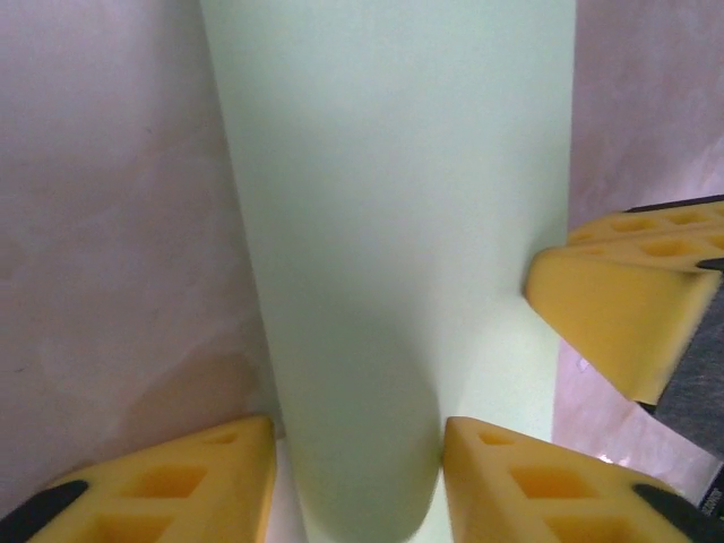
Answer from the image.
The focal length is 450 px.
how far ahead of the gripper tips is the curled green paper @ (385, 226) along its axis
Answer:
approximately 0.4 in
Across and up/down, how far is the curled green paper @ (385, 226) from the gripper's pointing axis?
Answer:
0.2 in right, 1.7 in up
